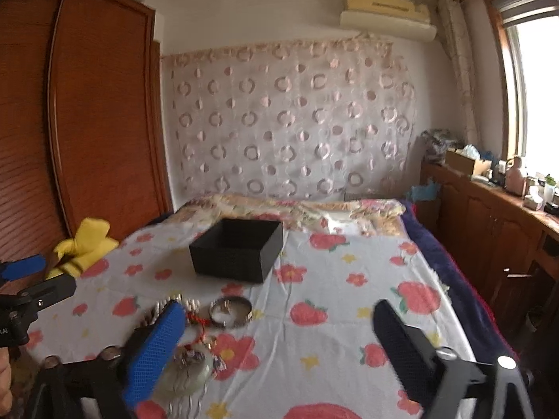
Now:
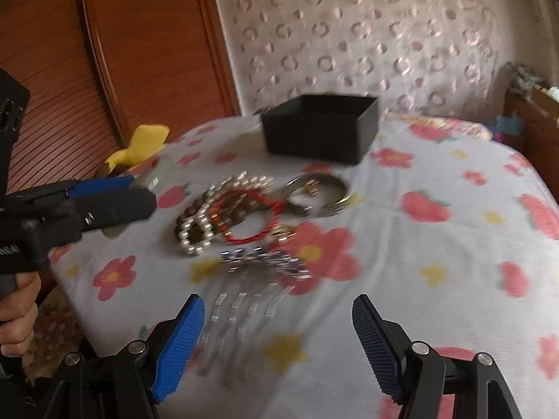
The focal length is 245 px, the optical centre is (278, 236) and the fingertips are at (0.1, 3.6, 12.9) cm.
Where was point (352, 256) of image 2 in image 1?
[254, 355]
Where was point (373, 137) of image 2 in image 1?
[277, 254]
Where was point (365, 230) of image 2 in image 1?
[263, 337]
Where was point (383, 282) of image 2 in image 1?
[274, 369]
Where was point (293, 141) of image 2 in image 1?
[214, 267]
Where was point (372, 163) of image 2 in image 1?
[273, 280]
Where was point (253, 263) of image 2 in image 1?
[192, 362]
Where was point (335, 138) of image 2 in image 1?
[244, 265]
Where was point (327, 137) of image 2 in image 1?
[239, 266]
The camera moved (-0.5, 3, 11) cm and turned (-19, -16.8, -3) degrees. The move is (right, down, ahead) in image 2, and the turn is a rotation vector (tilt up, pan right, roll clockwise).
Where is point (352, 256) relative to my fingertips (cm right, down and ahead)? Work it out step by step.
In image 1: (254, 355)
Lens distortion: too large to triangulate
Depth ≈ 16.7 cm
Right of the camera ≈ 5.2 cm
Down from the camera ≈ 1.4 cm
From the fingertips = (right, down, depth) - fingertips = (5.2, 1.4, 16.7) - (0.1, 3.6, 12.9) = (5.1, -2.2, 3.8) cm
Is that point where the fingertips would close? no
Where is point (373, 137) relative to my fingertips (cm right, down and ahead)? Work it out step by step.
In image 1: (277, 254)
Lens distortion: too large to triangulate
Depth ≈ 29.0 cm
Right of the camera ≈ 12.6 cm
Down from the camera ≈ -13.2 cm
From the fingertips = (right, down, depth) - fingertips = (12.6, -13.2, 29.0) - (0.1, 3.6, 12.9) = (12.5, -16.8, 16.1) cm
Is that point where the fingertips would close? no
